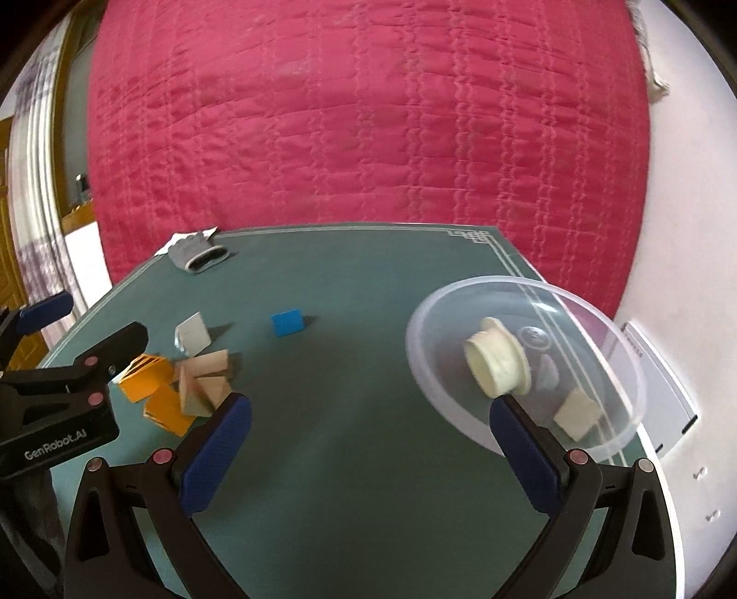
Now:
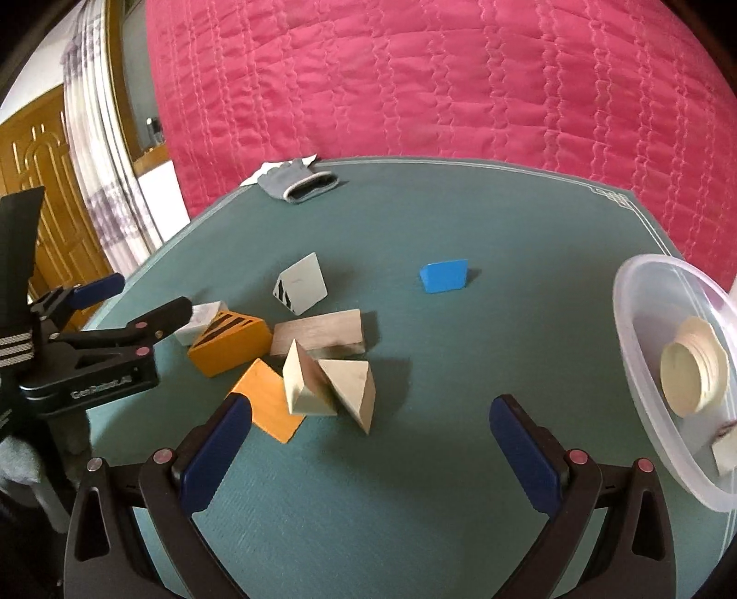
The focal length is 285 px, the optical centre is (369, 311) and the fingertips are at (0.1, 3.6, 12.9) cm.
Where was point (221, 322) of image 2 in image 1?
[140, 361]
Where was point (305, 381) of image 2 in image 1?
[191, 394]
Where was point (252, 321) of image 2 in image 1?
[160, 359]
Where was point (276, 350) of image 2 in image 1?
[176, 378]
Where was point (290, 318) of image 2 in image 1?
[185, 358]
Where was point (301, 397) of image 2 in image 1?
[189, 405]
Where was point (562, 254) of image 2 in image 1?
[395, 294]
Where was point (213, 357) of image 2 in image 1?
[136, 386]
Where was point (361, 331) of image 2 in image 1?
[228, 363]
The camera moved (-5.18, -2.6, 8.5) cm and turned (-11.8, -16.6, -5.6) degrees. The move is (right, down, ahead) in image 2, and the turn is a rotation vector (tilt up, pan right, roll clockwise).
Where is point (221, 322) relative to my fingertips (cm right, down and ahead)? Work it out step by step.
Same point in image 1: (140, 361)
Lens distortion: too large to triangulate
Depth ≈ 17.1 cm
Right of the camera ≈ -9.8 cm
Down from the camera ≈ 0.7 cm
Offset = (right, down, depth) − fingertips = (-9.8, 0.7, 17.1) − (0.1, 3.6, 12.9) = (-9.9, -2.9, 4.2) cm
Would the fingertips close on that exact spot? no
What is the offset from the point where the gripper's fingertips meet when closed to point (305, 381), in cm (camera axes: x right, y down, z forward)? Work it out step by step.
Same point in image 1: (191, 394)
Lens distortion: too large to triangulate
Depth ≈ 12.3 cm
Right of the camera ≈ -2.9 cm
Down from the camera ≈ 3.1 cm
Offset = (right, down, depth) − fingertips = (-2.9, 3.1, 12.3) − (0.1, 3.6, 12.9) = (-3.0, -0.5, -0.6) cm
Would the fingertips close on that exact spot? maybe
